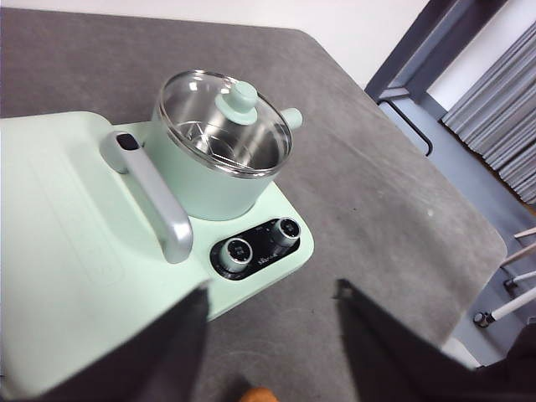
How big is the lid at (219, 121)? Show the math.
Real size ≈ 15.5 cm
Endpoints: (158, 100), (290, 146)
Size in the image = √((290 - 158)² + (146 - 100)²) = 140 px
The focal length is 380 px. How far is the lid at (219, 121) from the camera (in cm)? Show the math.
Distance = focal length × real size / size in the image = 380 × 15.5 / 140 = 42.1 cm
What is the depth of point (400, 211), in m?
0.745
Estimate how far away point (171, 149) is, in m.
0.377
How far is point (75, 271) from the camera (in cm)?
30.2
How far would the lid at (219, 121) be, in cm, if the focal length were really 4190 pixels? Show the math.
Distance = focal length × real size / size in the image = 4190 × 15.5 / 140 = 463.9 cm
